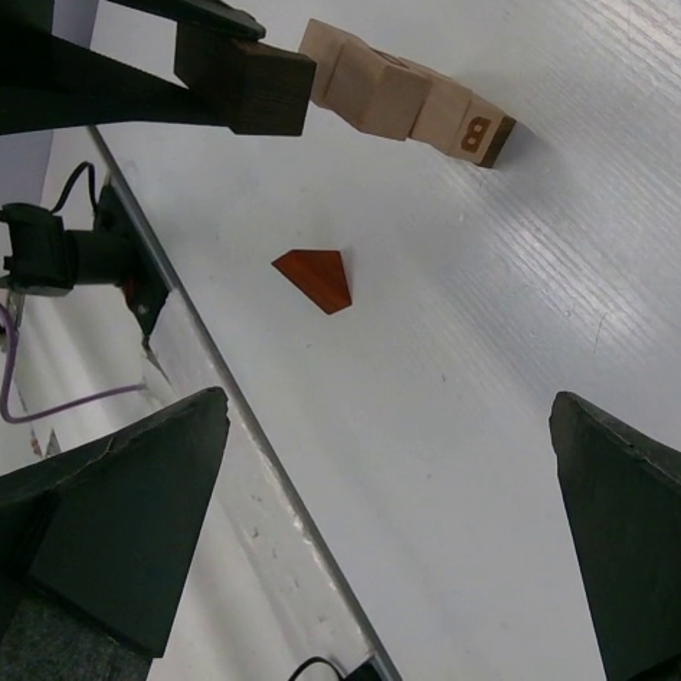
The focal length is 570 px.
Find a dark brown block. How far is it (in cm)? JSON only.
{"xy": [256, 84], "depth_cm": 20.2}
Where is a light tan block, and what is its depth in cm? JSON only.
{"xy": [375, 91], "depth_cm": 23.6}
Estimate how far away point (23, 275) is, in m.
0.55
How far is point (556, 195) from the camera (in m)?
0.30
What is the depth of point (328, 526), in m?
0.46
